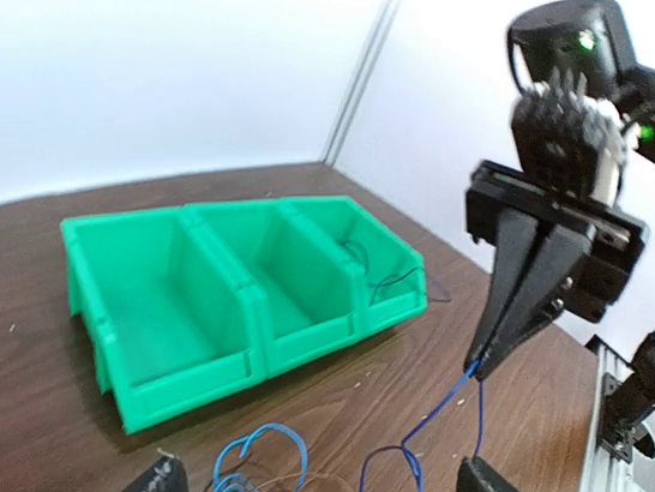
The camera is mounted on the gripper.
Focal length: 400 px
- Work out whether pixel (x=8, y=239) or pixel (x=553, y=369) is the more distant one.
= pixel (x=553, y=369)
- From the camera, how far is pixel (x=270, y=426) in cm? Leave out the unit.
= 29.8
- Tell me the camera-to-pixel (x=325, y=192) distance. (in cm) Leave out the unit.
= 74.9
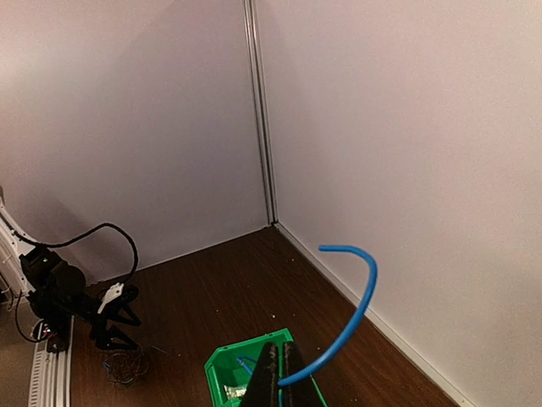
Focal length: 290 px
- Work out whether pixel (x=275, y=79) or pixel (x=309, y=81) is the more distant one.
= pixel (x=275, y=79)
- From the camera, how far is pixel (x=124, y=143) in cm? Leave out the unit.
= 72.3
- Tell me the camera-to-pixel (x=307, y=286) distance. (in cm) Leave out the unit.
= 72.2
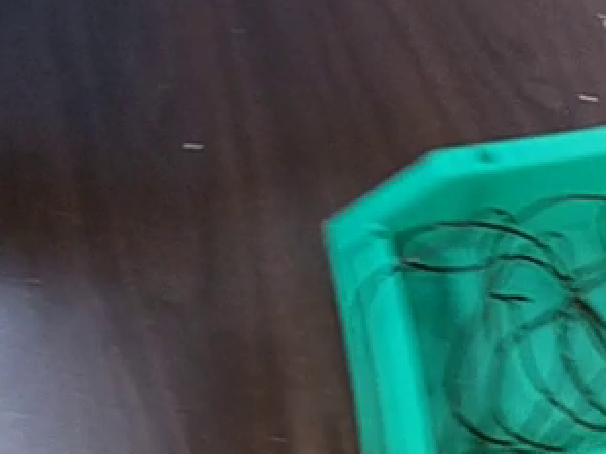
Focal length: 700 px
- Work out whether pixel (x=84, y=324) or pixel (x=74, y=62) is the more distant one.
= pixel (x=74, y=62)
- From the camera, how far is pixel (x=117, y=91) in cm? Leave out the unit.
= 34.3
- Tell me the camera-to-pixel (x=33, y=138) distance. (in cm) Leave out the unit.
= 33.3
